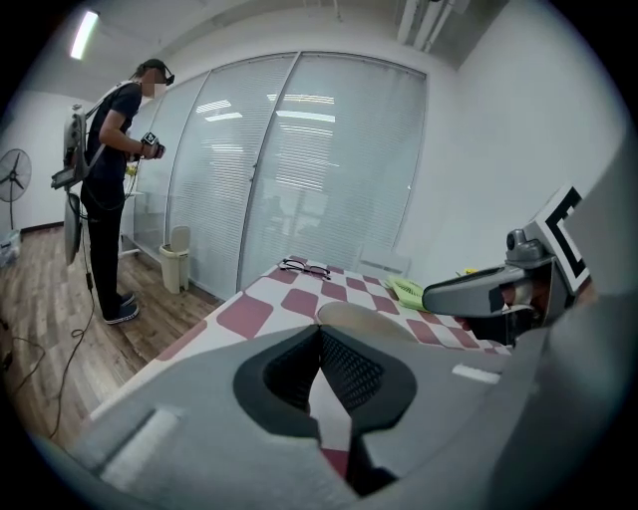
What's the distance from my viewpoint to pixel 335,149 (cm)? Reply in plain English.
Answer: Seen from the camera, pixel 335,149 lies at a depth of 86.5 cm.
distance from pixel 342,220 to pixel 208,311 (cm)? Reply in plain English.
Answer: Straight-line distance, pixel 342,220 to pixel 208,311: 126.3 cm.
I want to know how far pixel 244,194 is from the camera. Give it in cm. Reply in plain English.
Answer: Along the camera's viewing axis, pixel 244,194 is 100.7 cm out.
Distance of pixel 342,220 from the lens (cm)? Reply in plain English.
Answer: The camera is separated from pixel 342,220 by 95.2 cm.
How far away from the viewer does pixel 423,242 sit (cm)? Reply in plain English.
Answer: Measured from the camera, pixel 423,242 is 87.1 cm away.
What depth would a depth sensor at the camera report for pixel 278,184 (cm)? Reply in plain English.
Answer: Pixel 278,184 sits 96.3 cm from the camera.
